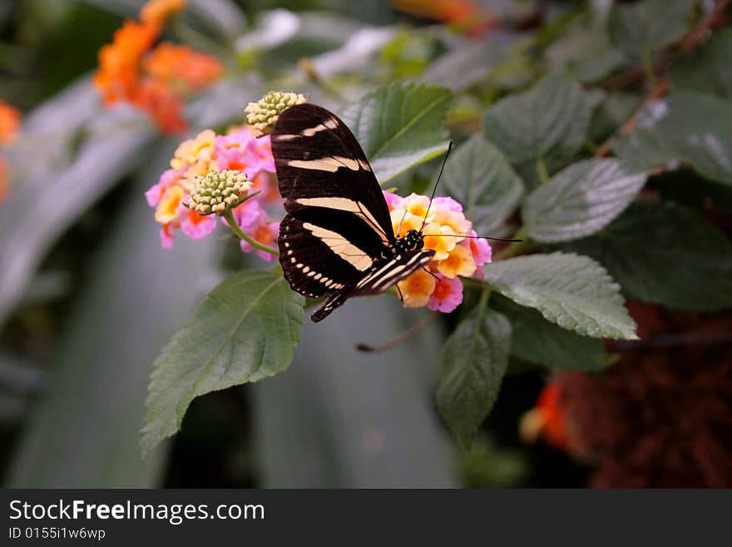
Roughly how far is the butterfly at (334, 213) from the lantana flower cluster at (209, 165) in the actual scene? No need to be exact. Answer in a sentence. The distance is about 3 cm.
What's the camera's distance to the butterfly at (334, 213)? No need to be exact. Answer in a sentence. It's roughly 20 cm from the lens.
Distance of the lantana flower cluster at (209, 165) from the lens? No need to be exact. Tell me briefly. Estimated at 21 cm.
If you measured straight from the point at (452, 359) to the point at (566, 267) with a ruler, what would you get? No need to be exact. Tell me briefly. Estimated: 3 cm.
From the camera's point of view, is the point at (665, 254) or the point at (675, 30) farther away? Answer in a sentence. It would be the point at (675, 30).
